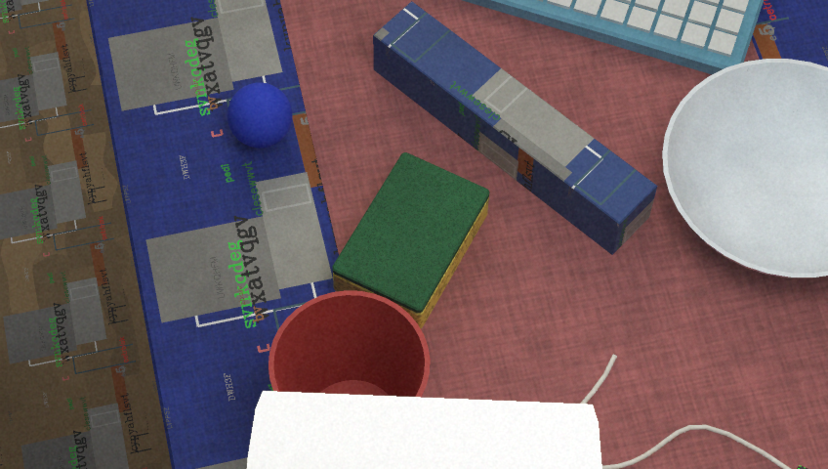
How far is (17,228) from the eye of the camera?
6.925ft

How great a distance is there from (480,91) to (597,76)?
101mm

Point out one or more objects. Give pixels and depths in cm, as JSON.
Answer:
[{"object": "box", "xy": [514, 127], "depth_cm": 112.2}]

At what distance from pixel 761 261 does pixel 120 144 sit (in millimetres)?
426

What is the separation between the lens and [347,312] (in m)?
1.020

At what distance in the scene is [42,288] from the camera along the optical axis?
207.2 cm

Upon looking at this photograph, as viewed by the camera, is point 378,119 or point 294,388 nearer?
point 294,388

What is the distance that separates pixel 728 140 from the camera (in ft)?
3.798

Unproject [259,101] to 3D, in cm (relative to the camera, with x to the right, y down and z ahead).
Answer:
(-10.0, -8.6, 113.2)

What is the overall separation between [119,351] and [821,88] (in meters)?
1.099

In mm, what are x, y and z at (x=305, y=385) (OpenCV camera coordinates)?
(-65, 91, 1052)

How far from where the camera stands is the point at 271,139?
3.743 feet

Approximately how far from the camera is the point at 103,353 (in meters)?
2.033

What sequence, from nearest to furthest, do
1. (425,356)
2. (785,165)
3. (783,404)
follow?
(425,356) → (783,404) → (785,165)

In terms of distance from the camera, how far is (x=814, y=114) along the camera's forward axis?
115.6 cm

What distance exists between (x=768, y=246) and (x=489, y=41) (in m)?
0.239

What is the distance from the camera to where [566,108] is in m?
1.179
